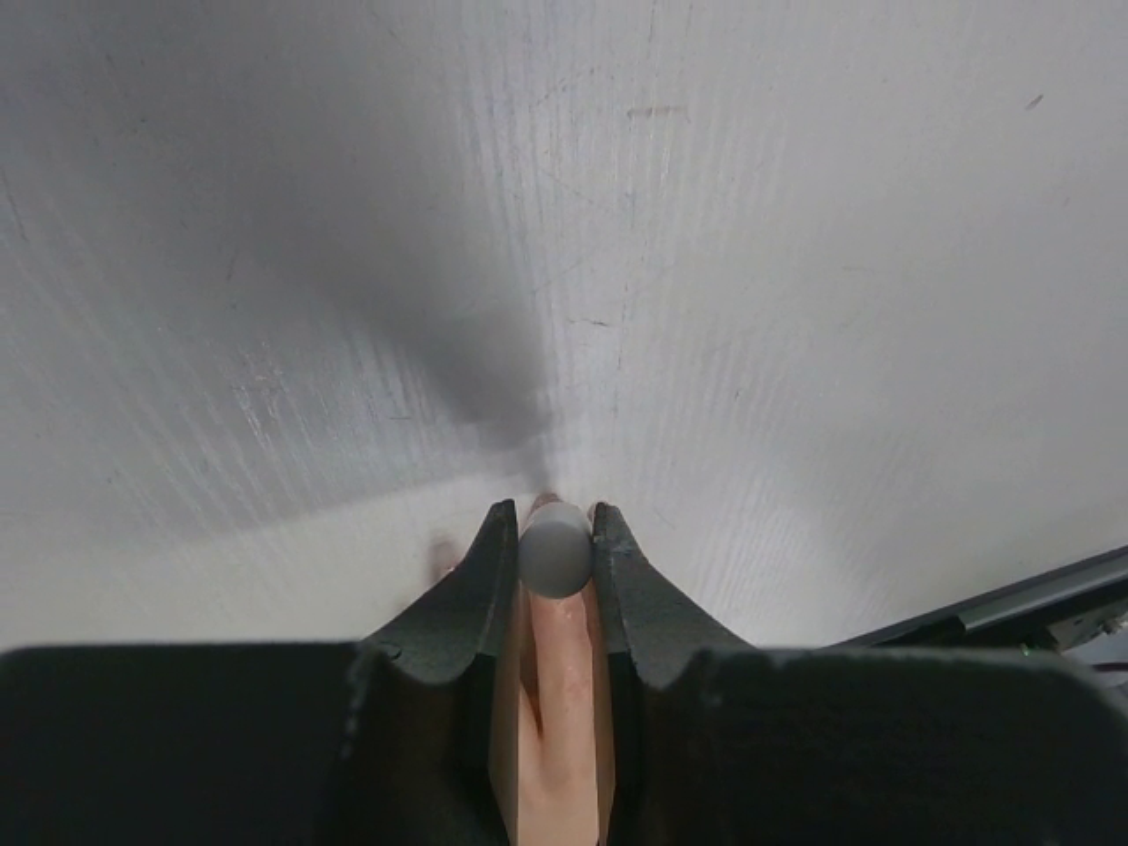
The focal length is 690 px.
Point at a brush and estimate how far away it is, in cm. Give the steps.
Position in the image: (554, 554)
Edge pixels: (552, 501), (558, 598)
Span in pixels = √((558 - 552)² + (598 - 501)²) = 97 px
Physical span ≈ 1.9 cm
Depth = focal length · physical span / span in pixels = 690 · 1.9 / 97 = 13.5 cm
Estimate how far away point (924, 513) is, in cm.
25.9
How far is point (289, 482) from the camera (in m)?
0.146
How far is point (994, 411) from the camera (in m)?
0.220
